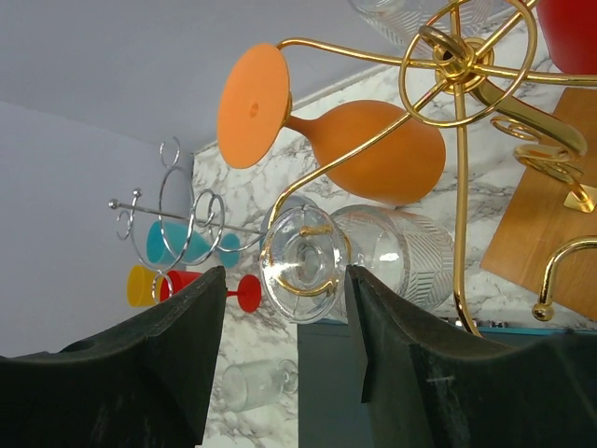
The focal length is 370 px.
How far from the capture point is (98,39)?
1.811ft

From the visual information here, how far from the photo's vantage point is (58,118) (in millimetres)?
788

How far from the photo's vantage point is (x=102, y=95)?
710 millimetres

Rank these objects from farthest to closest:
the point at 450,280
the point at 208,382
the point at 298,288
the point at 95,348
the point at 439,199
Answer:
the point at 439,199, the point at 450,280, the point at 298,288, the point at 208,382, the point at 95,348

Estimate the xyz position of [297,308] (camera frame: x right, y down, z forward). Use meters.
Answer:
(-0.002, 0.039, 0.173)

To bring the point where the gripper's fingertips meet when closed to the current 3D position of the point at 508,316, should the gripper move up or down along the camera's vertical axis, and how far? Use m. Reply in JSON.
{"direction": "down", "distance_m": 0.082}

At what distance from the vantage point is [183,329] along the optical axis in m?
0.097

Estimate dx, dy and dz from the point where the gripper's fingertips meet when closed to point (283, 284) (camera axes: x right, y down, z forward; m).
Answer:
(-0.003, 0.009, 0.030)

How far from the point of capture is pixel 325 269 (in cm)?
16.7

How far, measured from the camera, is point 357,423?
1.545 ft

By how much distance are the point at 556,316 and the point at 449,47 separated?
1.174ft

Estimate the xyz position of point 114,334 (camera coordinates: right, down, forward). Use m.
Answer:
(-0.042, 0.024, 0.082)

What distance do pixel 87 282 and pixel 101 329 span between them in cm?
11.1

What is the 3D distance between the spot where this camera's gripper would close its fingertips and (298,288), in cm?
2.8

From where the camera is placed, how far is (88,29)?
529mm

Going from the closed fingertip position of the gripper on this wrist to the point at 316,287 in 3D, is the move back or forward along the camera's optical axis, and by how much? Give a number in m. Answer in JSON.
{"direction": "forward", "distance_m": 0.020}

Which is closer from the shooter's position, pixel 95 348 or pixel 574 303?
pixel 95 348

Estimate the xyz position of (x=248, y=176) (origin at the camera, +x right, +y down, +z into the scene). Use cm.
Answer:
(-11.3, -10.6, 78.3)

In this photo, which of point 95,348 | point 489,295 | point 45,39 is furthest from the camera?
point 45,39

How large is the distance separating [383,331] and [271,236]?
0.106m

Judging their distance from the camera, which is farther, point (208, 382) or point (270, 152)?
point (270, 152)

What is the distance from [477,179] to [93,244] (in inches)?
30.69

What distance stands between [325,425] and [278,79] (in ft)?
1.552

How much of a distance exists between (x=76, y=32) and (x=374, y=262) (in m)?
0.600

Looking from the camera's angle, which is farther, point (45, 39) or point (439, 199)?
point (45, 39)

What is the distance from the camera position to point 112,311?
0.828m

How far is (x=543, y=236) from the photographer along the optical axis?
379mm
